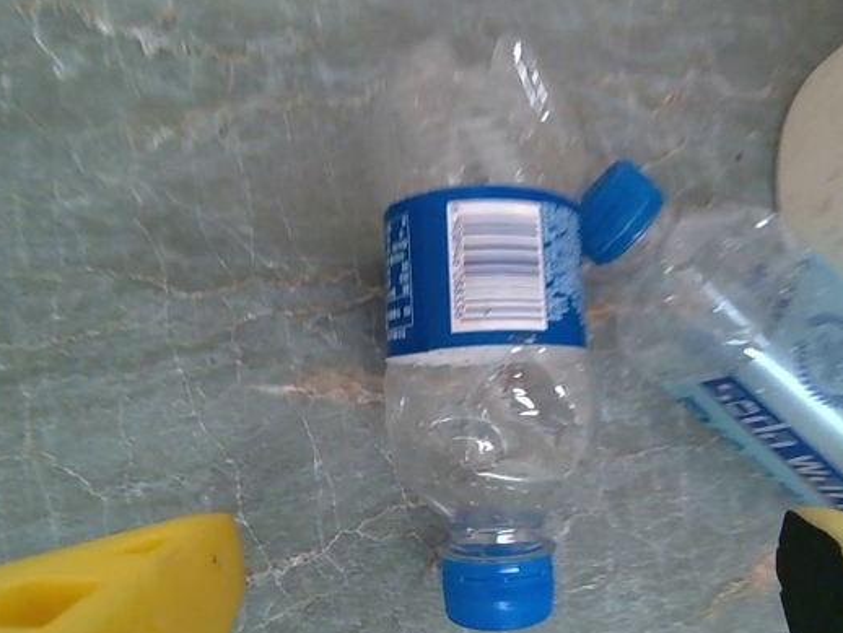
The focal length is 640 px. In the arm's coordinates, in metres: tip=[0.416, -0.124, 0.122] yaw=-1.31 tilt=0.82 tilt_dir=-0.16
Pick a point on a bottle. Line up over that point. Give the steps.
Bottle: pixel (738, 318)
Going straight down, the gripper lands at: (368, 519)
Error right in the image: about 0.094 m
Error up in the image: about 0.055 m
Image right, in the arm's axes = (cos(yaw), sin(yaw)) = (cos(-1.31), sin(-1.31)) = (0.258, -0.966)
Image up, in the arm's axes = (-sin(yaw), cos(yaw)) = (0.966, 0.258)
Move = error right * image right + error up * image up = 0.094 * (0.258, -0.966) + 0.055 * (0.966, 0.258) = (0.077, -0.077) m
Target = tip + move = (0.416, -0.124) + (0.077, -0.077) = (0.493, -0.201) m
Length of the move = sqrt(0.077^2 + (-0.077)^2) = 0.109 m
Already lined up (within 0.02 m)? 0.109 >= 0.02, so no
